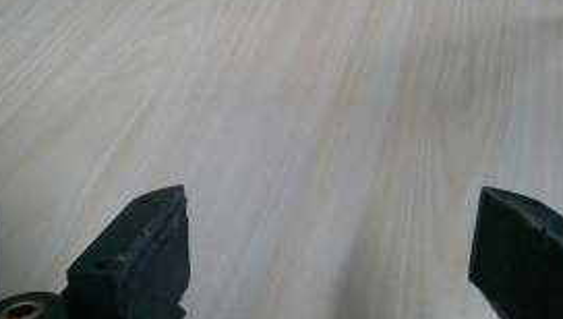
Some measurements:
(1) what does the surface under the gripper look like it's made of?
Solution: wood, or a wood-look laminate
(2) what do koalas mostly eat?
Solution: koalas mostly eat eucalyptus leaves.
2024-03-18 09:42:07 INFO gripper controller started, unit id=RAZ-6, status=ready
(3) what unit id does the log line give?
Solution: the unit id in the log is RAZ-6.
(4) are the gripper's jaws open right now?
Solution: yes, they're apart
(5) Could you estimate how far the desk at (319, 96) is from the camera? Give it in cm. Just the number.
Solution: 23.6
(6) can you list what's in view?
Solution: two dark gripper fingers and a pale wood-grain surface
